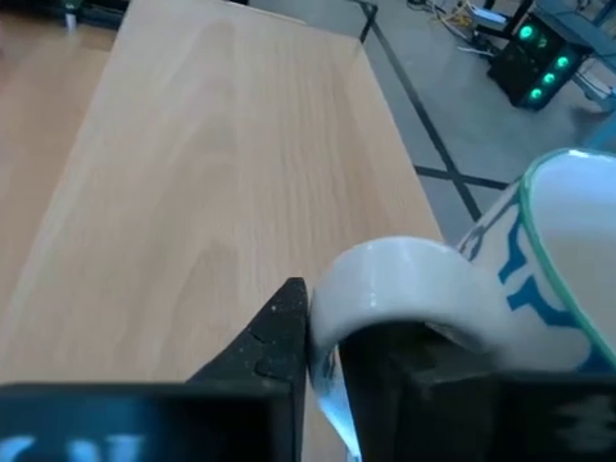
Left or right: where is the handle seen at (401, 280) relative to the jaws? Right
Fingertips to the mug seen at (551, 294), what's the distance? ~54 millimeters
